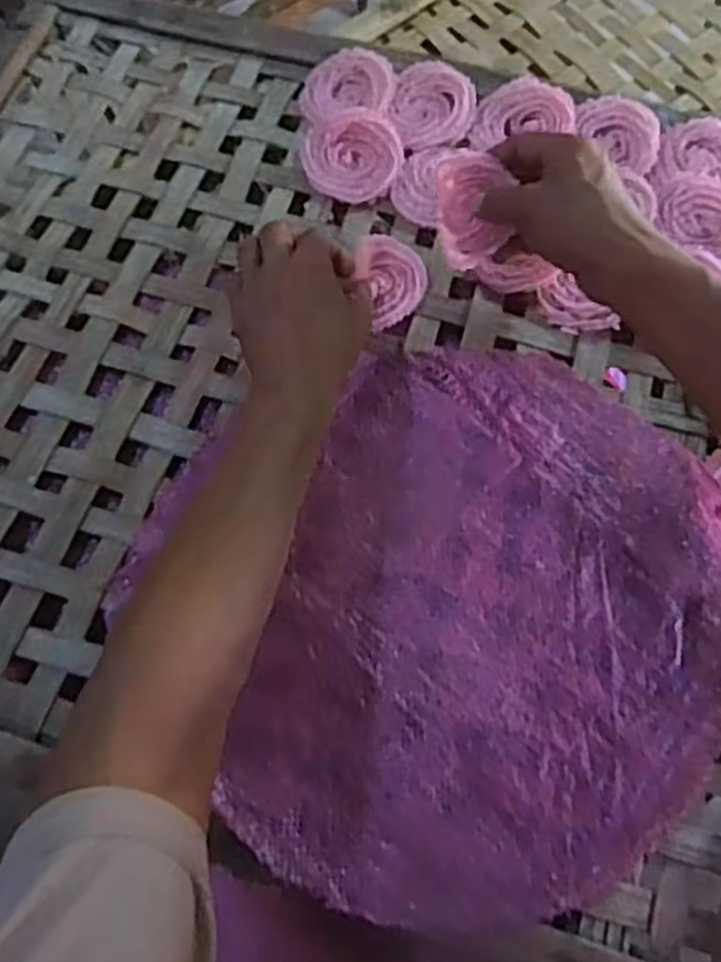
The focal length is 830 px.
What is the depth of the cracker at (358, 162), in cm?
64.2
